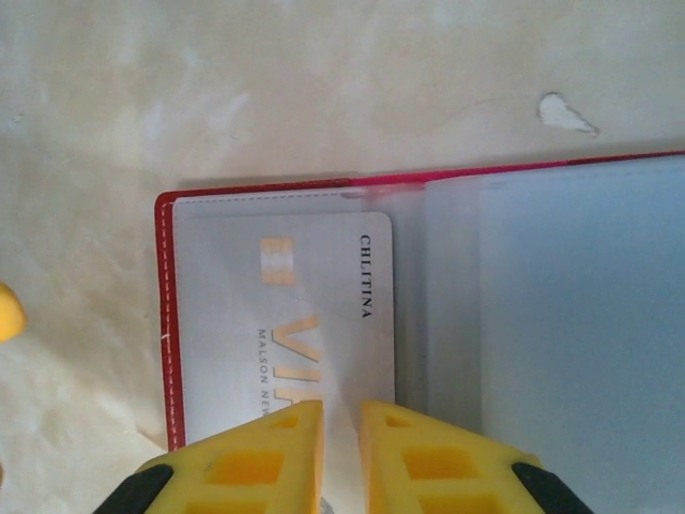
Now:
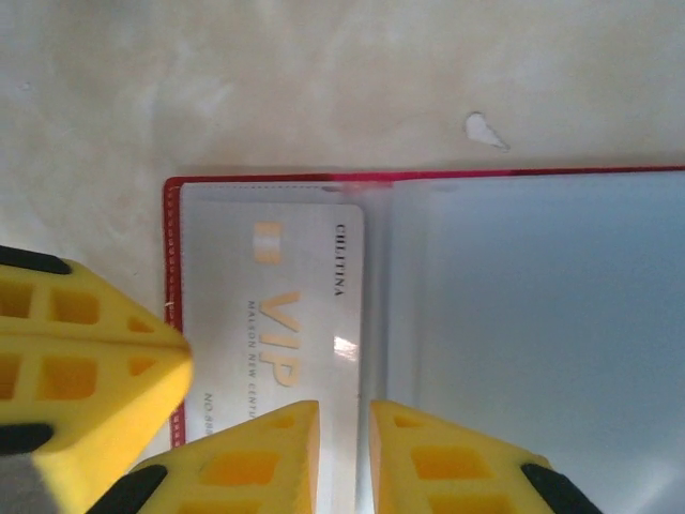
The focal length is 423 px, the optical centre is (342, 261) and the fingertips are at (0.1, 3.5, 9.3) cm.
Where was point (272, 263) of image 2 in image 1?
[284, 285]
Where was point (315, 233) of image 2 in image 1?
[334, 247]
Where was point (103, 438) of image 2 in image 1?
out of view
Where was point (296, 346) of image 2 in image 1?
[316, 379]
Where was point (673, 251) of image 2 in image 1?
out of view
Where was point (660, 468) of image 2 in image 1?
out of view
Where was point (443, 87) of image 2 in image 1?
[507, 67]
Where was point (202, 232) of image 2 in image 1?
[199, 253]
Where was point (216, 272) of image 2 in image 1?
[220, 297]
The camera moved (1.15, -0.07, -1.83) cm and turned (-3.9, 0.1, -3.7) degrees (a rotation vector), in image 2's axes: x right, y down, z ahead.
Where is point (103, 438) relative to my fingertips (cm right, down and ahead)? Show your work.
In image 1: out of view, so can't triangulate
Depth by eye ~ 8.1 cm
Right of the camera = (x - centre x) * depth / focal length = (103 - 342) * 8.1 / 423 = -4.6 cm
Down from the camera = (y - centre y) * depth / focal length = (438 - 261) * 8.1 / 423 = 3.4 cm
From the fingertips = (right, down, depth) - fingertips = (-4.6, 3.4, 8.1) - (0.1, 3.5, 9.3) = (-4.7, -0.1, -1.2) cm
Between the fingers? maybe
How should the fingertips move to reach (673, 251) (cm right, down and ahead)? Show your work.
In image 1: out of view, so can't triangulate
Depth by eye ~ 8.2 cm
Right of the camera = (x - centre x) * depth / focal length = (673 - 342) * 8.2 / 423 = 6.4 cm
Down from the camera = (y - centre y) * depth / focal length = (251 - 261) * 8.2 / 423 = -0.2 cm
From the fingertips = (right, down, depth) - fingertips = (6.4, -0.2, 8.2) - (0.1, 3.5, 9.3) = (6.3, -3.7, -1.1) cm
Between the fingers? no
